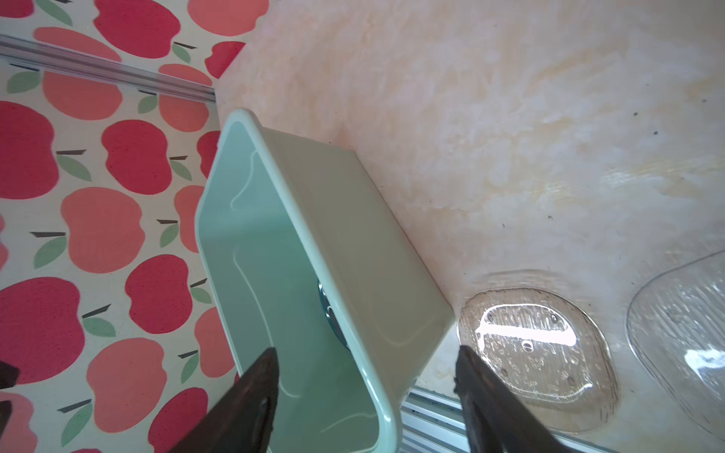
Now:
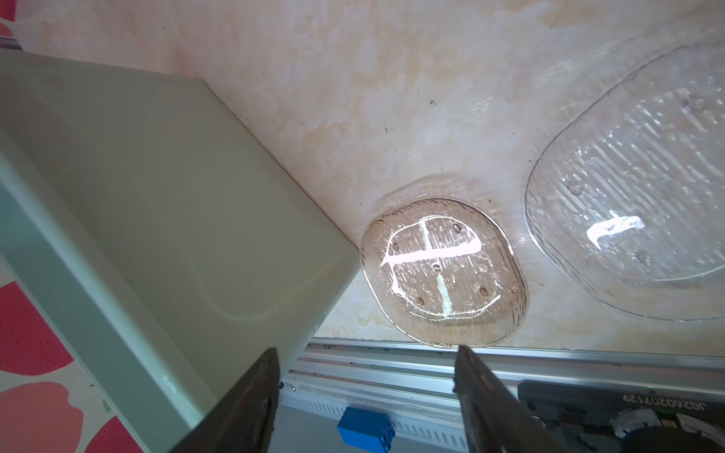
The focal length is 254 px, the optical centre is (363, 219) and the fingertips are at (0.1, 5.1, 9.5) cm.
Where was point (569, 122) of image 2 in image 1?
[674, 266]
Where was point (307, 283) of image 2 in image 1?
[424, 329]
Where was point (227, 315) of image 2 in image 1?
[386, 338]
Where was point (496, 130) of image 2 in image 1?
[604, 252]
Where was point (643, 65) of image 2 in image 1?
out of view
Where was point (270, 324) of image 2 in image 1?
[400, 352]
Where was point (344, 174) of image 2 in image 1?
[456, 247]
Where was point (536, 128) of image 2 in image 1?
[642, 260]
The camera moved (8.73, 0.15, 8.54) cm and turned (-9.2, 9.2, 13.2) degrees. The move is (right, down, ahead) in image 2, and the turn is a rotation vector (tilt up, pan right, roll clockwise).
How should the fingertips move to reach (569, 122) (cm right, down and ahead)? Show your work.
Match in image 1: (674, 266)
Lens distortion: small, but non-square pixels can throw off triangulation
Depth ≈ 17.0 cm
Right of the camera ≈ 13.8 cm
Down from the camera ≈ -6.0 cm
From the fingertips = (right, down, depth) − fingertips = (13.8, -6.0, 17.0) − (0.1, 5.1, 9.5) = (13.7, -11.1, 7.5) cm
If I closed now, would that point be between the fingertips? no
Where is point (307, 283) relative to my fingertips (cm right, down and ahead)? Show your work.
Match in image 1: (424, 329)
Lens distortion: small
Without the rotation = (424, 329) rotated by (9.2, -9.2, -13.2) degrees = (397, 270)
Disparity in x = 397 − 307 = 90 px
Pixels from centre = 397 − 363 = 34 px
Depth = (focal length × move right − pixels from centre × move ahead) / disparity = (254 × 8.73 − 34 × 8.54) / 90 = (2217.42 − 290.36) / 90 = 1927.06 / 90 = 21.4 cm
Right of the camera ≈ -4.7 cm
Down from the camera ≈ 5.1 cm
From the fingertips = (right, down, depth) − fingertips = (-4.7, 5.1, 21.4) − (0.1, 5.1, 9.5) = (-4.8, 0.0, 11.9) cm
If I closed now, would that point be between the fingertips? no
